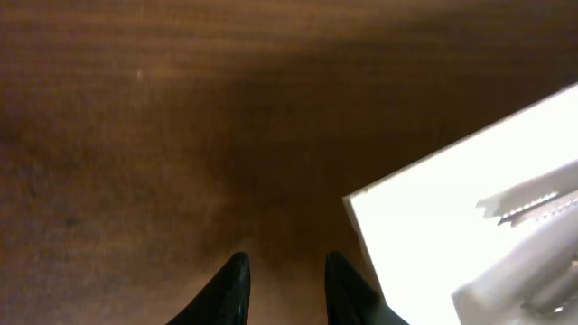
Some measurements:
Which one is deeper in the image, the spot at (396,55) or the spot at (276,277)?
Answer:
The spot at (396,55)
Estimate the distance from the camera to the spot at (447,143).
Answer:
142 millimetres
How far would I have to move to get from the spot at (365,39) to the spot at (108,135) in a straight line?
Answer:
114 millimetres
How much is the distance from the spot at (562,27) to the spot at (447,143)?
Answer:
110 millimetres
Depth of the spot at (562,27) from the viewer?
Answer:
169 millimetres
how far is the spot at (229,308) from the spot at (276,277) in real life
Answer:
51 millimetres
